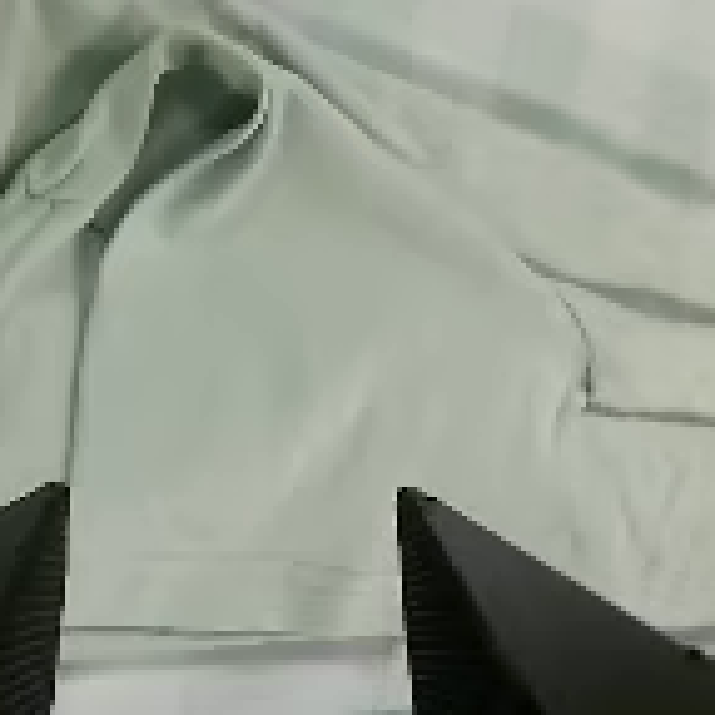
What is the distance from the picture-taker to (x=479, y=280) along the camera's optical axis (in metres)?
0.393

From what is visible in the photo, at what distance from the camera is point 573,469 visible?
17.34 inches

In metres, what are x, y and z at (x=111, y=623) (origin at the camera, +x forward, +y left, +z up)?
(0.326, 0.068, -0.074)

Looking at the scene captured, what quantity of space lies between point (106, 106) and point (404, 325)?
0.407ft

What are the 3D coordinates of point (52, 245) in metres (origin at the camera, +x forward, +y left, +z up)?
(0.293, 0.076, 0.028)

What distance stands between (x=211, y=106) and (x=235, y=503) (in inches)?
4.48

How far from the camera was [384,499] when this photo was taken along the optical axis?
38.3 cm

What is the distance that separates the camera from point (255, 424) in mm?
347

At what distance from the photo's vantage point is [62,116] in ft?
0.952

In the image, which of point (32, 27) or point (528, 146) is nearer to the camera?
point (32, 27)

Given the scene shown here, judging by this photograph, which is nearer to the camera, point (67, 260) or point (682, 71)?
point (67, 260)

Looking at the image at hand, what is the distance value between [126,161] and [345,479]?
125 millimetres

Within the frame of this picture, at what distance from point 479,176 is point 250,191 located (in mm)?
88

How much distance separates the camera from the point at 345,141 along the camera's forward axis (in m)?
0.347

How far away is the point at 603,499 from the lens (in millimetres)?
454

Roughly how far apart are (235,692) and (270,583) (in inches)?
1.35

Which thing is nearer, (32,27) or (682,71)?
(32,27)

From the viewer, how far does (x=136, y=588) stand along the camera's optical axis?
329 mm

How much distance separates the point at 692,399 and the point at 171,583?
237 millimetres

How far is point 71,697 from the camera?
321 mm

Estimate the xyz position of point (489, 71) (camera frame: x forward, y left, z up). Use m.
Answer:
(0.377, -0.041, 0.089)
